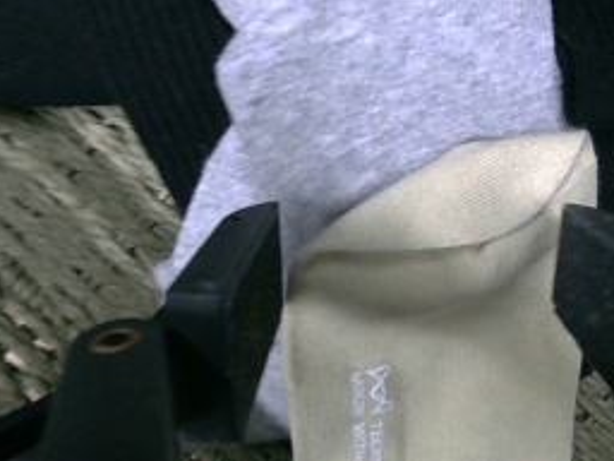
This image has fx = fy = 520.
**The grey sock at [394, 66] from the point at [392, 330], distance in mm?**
60 mm

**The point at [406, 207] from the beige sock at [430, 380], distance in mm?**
47 mm

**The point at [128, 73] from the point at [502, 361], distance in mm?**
116 mm

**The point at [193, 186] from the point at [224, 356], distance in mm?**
73 mm

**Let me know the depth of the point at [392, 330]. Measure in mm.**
123 mm

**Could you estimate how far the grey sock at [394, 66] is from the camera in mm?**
108 mm

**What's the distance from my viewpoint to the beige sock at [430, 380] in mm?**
126 mm

